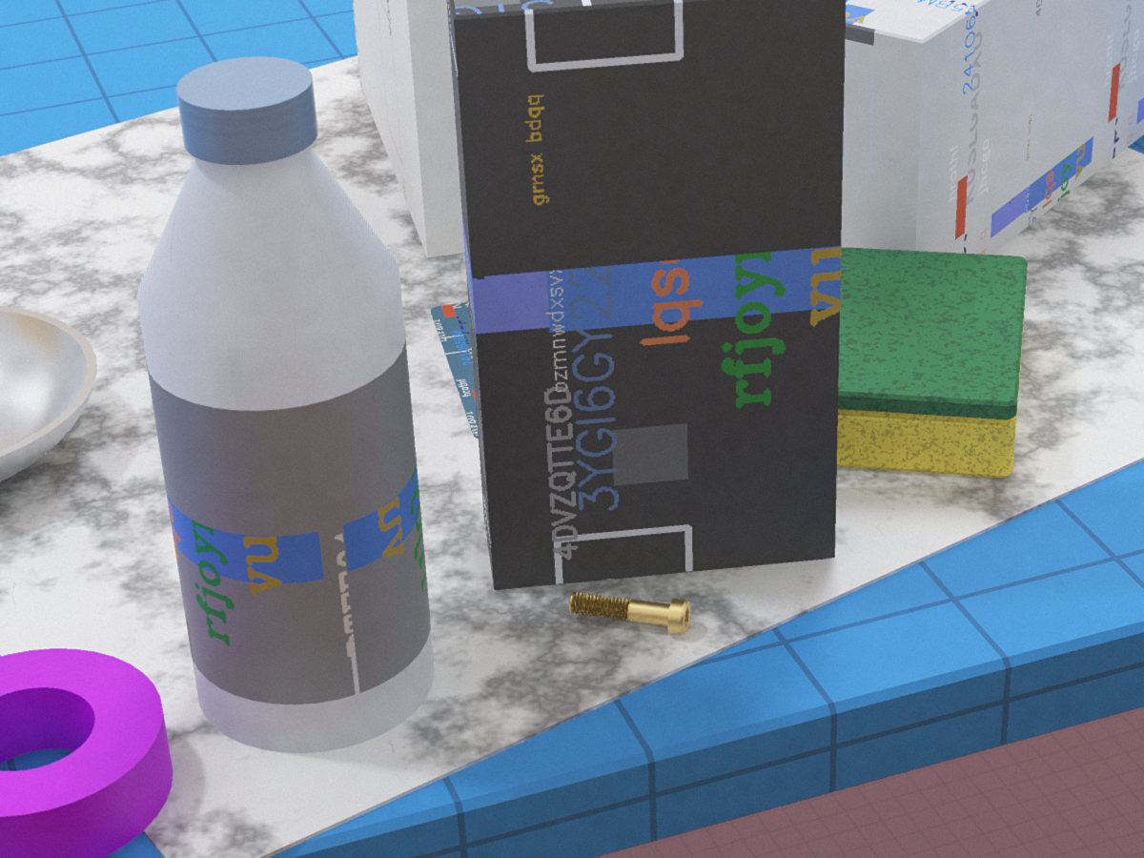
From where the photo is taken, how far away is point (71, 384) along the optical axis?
714mm

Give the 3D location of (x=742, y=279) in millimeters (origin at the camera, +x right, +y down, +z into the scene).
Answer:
(43, -38, 596)

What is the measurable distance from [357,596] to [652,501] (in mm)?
99

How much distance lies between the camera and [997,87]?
2.488 feet

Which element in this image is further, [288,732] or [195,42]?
[195,42]

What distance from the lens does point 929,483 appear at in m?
0.673

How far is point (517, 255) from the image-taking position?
0.586 m

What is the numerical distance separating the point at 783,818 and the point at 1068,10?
1090mm

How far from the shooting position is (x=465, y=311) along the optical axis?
772 mm

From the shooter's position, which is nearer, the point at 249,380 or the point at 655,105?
the point at 249,380

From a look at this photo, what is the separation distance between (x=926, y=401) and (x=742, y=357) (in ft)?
0.265

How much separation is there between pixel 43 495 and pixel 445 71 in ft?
0.645

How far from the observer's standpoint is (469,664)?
60.9 centimetres

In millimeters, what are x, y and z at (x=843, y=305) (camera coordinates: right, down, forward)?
(82, -37, 713)

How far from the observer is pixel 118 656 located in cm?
61.8

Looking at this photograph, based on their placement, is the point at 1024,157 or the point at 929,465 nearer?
the point at 929,465

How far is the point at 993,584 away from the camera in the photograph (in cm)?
63.2
